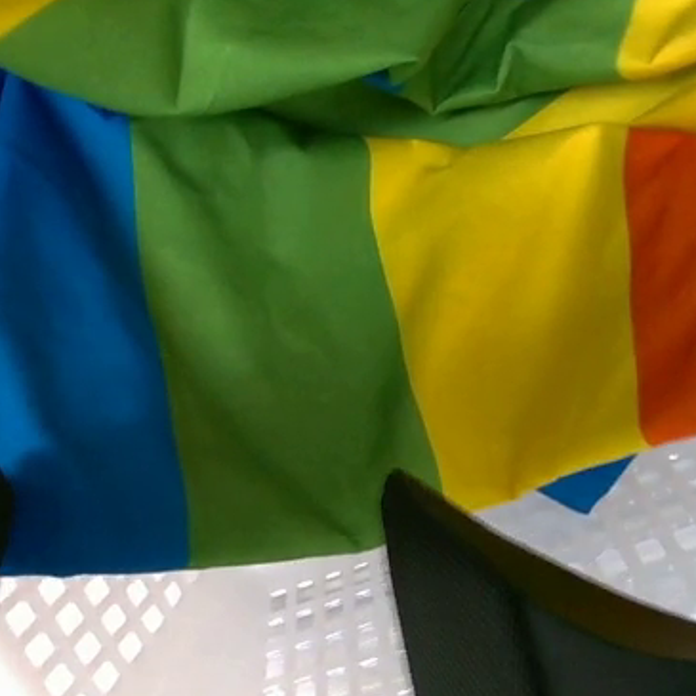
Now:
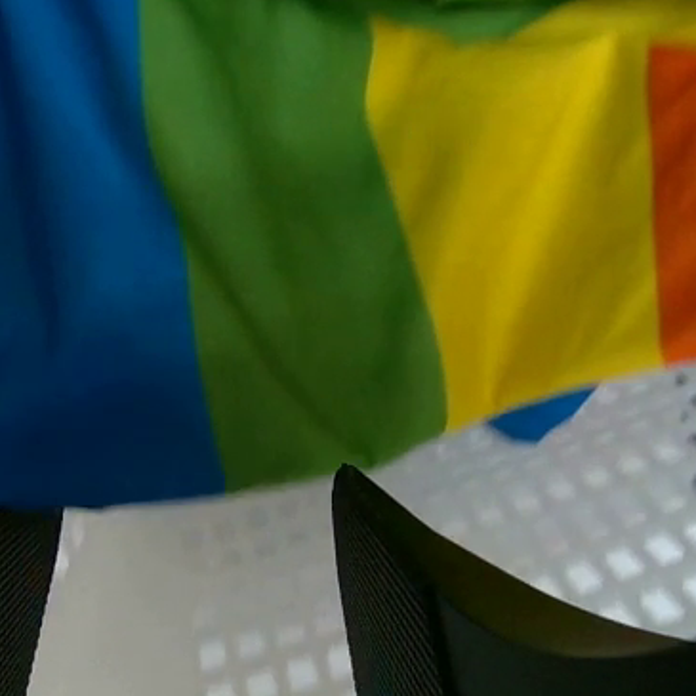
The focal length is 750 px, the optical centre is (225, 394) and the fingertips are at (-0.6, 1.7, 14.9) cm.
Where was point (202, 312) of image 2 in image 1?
[182, 415]
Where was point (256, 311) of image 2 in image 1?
[237, 412]
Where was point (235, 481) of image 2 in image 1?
[205, 556]
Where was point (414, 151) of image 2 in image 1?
[411, 252]
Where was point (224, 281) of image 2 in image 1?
[204, 388]
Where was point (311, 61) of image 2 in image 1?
[305, 189]
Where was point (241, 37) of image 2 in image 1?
[228, 182]
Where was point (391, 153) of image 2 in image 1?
[391, 256]
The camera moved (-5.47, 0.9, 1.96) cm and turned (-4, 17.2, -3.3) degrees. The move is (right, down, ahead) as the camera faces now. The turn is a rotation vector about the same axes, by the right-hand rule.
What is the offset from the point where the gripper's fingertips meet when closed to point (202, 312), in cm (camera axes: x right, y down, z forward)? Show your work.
In image 1: (182, 415)
Lens distortion: small
Without the rotation = (182, 415) rotated by (4, -17.2, 3.3) degrees = (-55, 352)
Shift in x = -55 - 202 = -257 px
Pixels from centre = -55 - 225 = -280 px
Depth = (focal length * move right - pixels from centre * move ahead) / shift = (750 * (-5.47) - (-280) * 1.96) / (-257) = (-4102.5 - (-548.8)) / (-257) = -3553.7 / (-257) = 13.8 cm
Right of the camera = (x - centre x) * depth / focal length = (202 - 225) * 13.8 / 750 = -0.4 cm
Down from the camera = (y - centre y) * depth / focal length = (312 - 394) * 13.8 / 750 = -1.5 cm
Offset = (right, down, depth) - fingertips = (-0.4, -1.5, 13.8) - (-0.6, 1.7, 14.9) = (0.2, -3.2, -1.1) cm
Between the fingers? no
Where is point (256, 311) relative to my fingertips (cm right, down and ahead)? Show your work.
In image 1: (237, 412)
Lens distortion: small
Without the rotation = (237, 412) rotated by (4, -17.2, 3.3) degrees = (6, 353)
Shift in x = 6 - 256 = -250 px
Pixels from centre = 6 - 225 = -219 px
Depth = (focal length * move right - pixels from centre * move ahead) / shift = (750 * (-5.47) - (-219) * 1.96) / (-250) = (-4102.5 - (-429.24)) / (-250) = -3673.26 / (-250) = 14.7 cm
Right of the camera = (x - centre x) * depth / focal length = (256 - 225) * 14.7 / 750 = 0.6 cm
Down from the camera = (y - centre y) * depth / focal length = (311 - 394) * 14.7 / 750 = -1.6 cm
Offset = (right, down, depth) - fingertips = (0.6, -1.6, 14.7) - (-0.6, 1.7, 14.9) = (1.2, -3.3, -0.2) cm
Between the fingers? no
